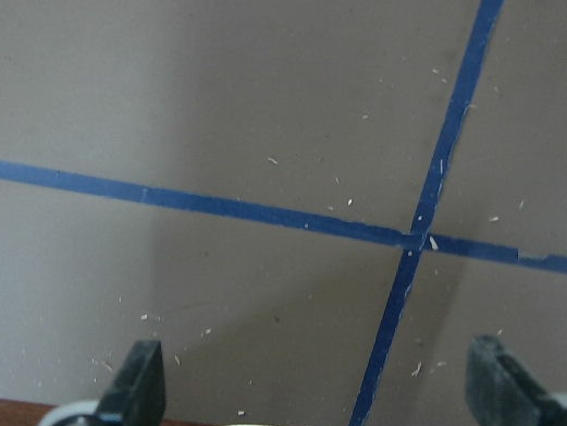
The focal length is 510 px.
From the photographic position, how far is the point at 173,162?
25.1 centimetres

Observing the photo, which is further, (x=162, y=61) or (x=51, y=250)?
(x=51, y=250)

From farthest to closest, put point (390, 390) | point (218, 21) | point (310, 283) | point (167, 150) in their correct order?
point (390, 390)
point (310, 283)
point (167, 150)
point (218, 21)

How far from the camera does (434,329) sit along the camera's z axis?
0.284 metres

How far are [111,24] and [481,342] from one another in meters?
0.199

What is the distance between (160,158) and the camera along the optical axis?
0.251 metres

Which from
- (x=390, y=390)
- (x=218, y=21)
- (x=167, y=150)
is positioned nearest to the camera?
(x=218, y=21)

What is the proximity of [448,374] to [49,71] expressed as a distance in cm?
26.6

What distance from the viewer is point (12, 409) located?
241 millimetres

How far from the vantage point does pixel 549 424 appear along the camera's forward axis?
99 mm

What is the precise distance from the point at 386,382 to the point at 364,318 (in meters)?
0.047

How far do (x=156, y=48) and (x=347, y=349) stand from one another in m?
0.188

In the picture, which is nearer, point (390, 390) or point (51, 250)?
point (51, 250)

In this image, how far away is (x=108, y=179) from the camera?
25.5 centimetres

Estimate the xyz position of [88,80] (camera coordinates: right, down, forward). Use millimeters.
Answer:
(-91, -62, 237)

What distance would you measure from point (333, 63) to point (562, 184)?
129mm

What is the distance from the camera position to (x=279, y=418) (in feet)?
1.011

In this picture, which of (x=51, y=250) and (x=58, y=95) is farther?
(x=51, y=250)

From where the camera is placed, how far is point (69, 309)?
0.282m

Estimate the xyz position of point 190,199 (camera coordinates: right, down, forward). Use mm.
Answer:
(-47, -7, 258)

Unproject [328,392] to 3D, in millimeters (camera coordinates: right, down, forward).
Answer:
(26, 107, 301)

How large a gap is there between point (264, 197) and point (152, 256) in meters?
0.069

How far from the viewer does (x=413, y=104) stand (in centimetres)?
24.0
